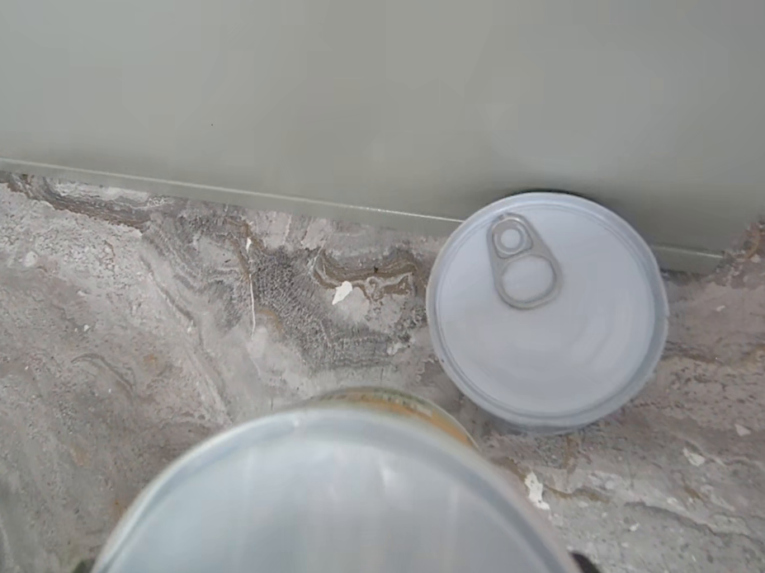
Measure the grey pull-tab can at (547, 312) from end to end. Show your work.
Physical span ≈ 7.7 cm
Endpoints: (523, 193), (572, 430)
Span in pixels = √((572 − 523)² + (430 − 193)²) = 242 px
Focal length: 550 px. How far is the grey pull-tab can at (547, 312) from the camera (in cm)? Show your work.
Depth = focal length × physical span ÷ span in pixels = 550 × 7.7 ÷ 242 = 17.5 cm
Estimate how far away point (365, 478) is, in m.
0.073
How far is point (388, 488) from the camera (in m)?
0.072
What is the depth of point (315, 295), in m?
0.282
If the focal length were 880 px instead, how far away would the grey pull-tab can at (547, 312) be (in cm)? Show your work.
Depth = focal length × physical span ÷ span in pixels = 880 × 7.7 ÷ 242 = 28.0 cm
